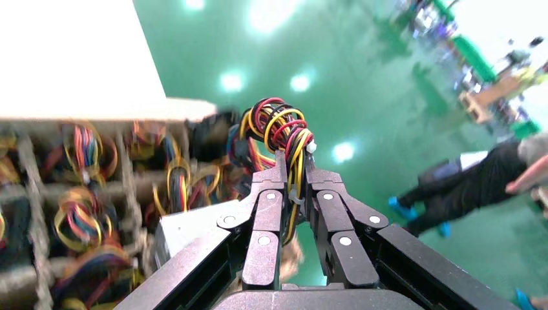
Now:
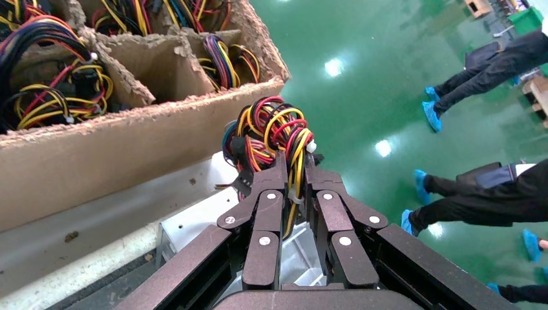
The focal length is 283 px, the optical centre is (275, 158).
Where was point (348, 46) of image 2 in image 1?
[357, 146]
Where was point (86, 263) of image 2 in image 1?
out of view
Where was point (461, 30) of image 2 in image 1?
[464, 133]
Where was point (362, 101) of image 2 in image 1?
[369, 201]
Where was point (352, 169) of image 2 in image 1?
hidden
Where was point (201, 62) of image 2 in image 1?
hidden
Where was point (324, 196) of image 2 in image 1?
on the gripper
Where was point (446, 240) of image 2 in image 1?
out of view
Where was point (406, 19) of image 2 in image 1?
[411, 122]
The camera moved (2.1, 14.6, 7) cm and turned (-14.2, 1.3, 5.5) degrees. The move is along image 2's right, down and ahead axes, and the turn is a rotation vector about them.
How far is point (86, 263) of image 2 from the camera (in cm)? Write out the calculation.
Match in image 1: out of view, so can't triangulate
Estimated depth: about 26.5 cm
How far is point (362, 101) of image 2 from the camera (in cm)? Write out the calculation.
Match in image 1: (369, 201)
Lens distortion: small
With the camera's turn undone = (369, 201) rotated by (14.2, -1.3, -5.5) degrees = (362, 122)
Shift in y = 122 - 101 = 21 px
Pixels from centre = 122 - 158 = -36 px
Depth = (focal length * move down - pixels from centre * move ahead) / shift = (283 * 14.6 - (-36) * 7) / 21 = (4131.8 - (-252)) / 21 = 4383.8 / 21 = 208.8 cm
